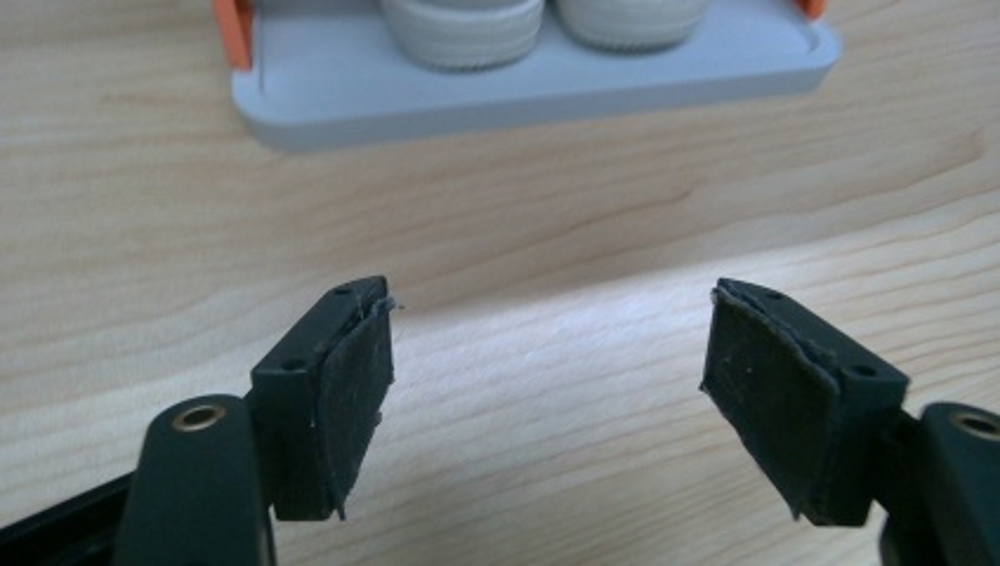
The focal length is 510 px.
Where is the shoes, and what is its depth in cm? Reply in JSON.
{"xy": [465, 29], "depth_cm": 17.9}
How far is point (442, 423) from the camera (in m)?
0.130
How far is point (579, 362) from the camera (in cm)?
14.2
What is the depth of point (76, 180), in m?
0.163
